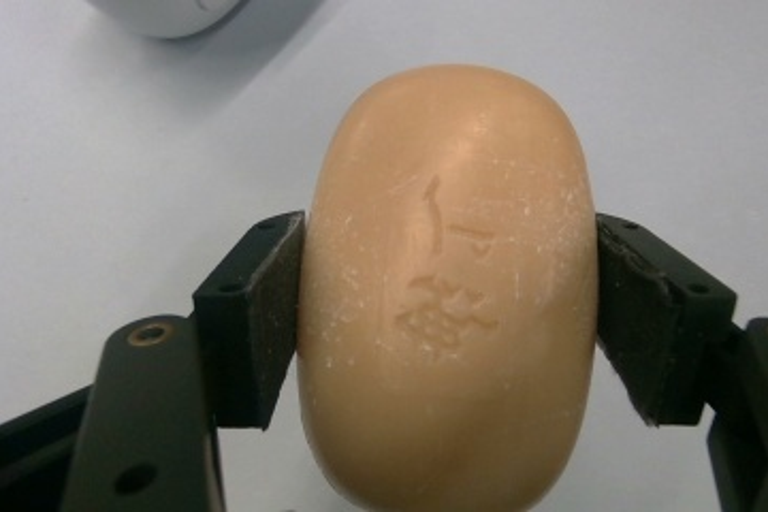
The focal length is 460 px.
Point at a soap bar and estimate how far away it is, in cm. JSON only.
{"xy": [446, 310], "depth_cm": 8.0}
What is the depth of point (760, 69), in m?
0.213
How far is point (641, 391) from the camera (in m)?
0.083
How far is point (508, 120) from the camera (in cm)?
9.3
